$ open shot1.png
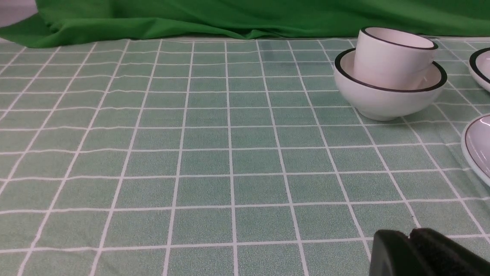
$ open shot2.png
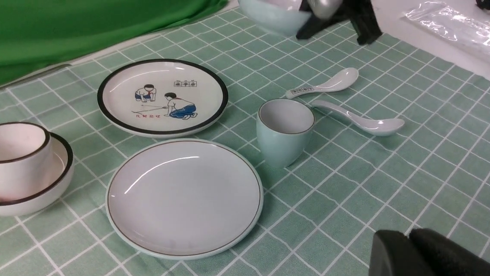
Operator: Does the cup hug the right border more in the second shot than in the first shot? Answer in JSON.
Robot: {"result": "no"}
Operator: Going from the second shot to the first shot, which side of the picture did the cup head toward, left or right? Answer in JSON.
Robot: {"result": "right"}
